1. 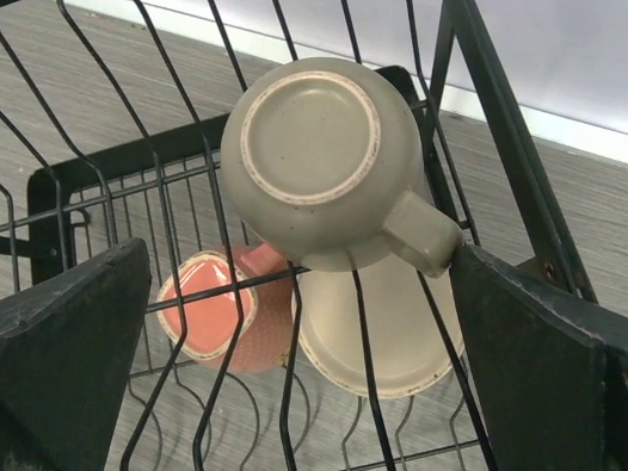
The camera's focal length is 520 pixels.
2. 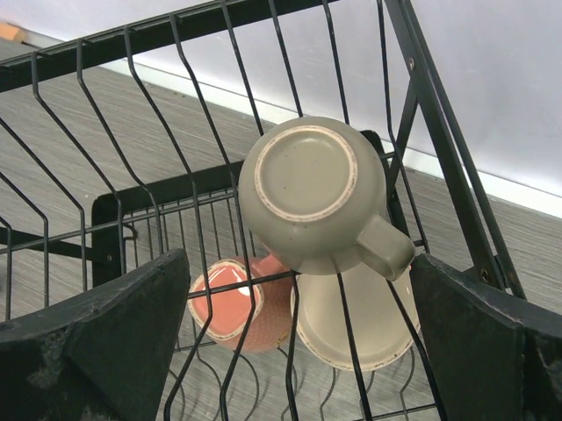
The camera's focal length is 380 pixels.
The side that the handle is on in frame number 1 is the right.
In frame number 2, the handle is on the right.
